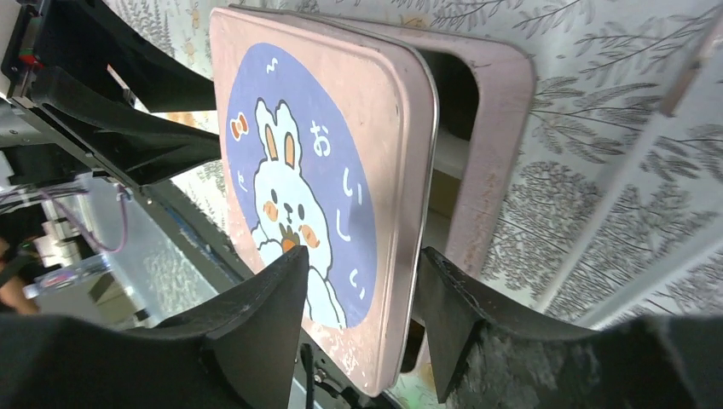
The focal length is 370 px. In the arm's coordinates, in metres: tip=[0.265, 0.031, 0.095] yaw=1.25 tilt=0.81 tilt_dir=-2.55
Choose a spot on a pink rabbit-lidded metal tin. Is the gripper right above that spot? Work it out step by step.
Pink rabbit-lidded metal tin: pixel (327, 93)
Spot straight below the gripper: (372, 248)
Offset right in the image ≈ -0.028 m
Offset up in the image ≈ 0.060 m
Image right, in the arm's axes = (cos(yaw), sin(yaw)) = (cos(1.25), sin(1.25)) = (0.315, 0.949)
Image up, in the arm's axes = (-sin(yaw), cos(yaw)) = (-0.949, 0.315)
Move = offset right × image right + offset up × image up = -0.028 × (0.315, 0.949) + 0.060 × (-0.949, 0.315) = (-0.066, -0.008) m
Target = tip + move = (0.265, 0.031) + (-0.066, -0.008) = (0.199, 0.023) m
Distance to move = √((-0.066)² + (-0.008)²) = 0.066 m
Lined up (within 0.02 m)? 0.066 ≥ 0.02, so no
